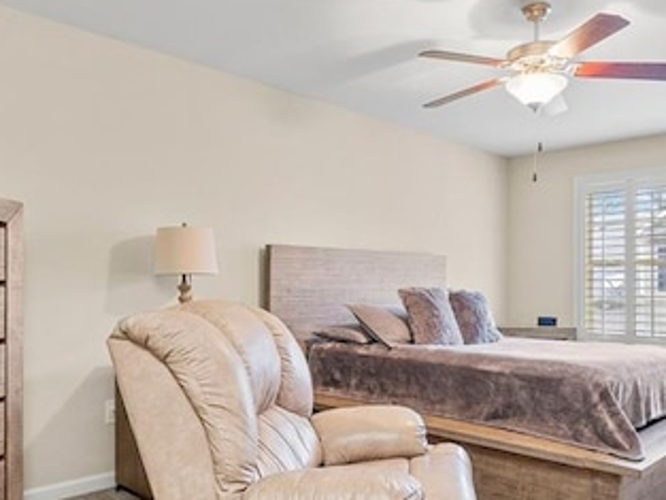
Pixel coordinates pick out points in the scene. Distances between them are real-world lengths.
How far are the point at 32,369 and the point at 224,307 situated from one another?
63.2 inches

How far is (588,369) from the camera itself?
267 cm

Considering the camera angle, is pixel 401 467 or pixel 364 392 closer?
pixel 401 467

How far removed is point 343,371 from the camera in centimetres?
375

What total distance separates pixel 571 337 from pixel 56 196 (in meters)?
4.04

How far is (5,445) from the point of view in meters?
2.77

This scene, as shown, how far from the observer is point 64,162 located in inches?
134

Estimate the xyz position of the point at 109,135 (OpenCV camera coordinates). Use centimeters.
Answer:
(-117, -61, 355)

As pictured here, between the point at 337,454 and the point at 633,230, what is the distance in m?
4.00

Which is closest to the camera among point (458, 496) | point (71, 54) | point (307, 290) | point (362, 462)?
point (458, 496)

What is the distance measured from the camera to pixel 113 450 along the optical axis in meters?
3.51

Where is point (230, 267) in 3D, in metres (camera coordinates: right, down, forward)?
(-0.61, 0.12, 3.96)

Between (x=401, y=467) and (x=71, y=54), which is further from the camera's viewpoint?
(x=71, y=54)

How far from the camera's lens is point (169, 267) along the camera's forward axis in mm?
3326

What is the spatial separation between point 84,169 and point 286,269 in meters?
1.30

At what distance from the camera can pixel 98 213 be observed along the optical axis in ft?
11.4

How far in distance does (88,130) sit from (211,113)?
74cm

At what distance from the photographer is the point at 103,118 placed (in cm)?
353

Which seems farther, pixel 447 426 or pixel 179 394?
pixel 447 426

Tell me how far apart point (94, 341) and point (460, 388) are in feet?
6.55

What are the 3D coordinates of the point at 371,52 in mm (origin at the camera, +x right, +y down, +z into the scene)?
(244, -1101, 3436)

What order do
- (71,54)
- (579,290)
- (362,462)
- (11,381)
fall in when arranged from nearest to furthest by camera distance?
(362,462) → (11,381) → (71,54) → (579,290)

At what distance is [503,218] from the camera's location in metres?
6.01
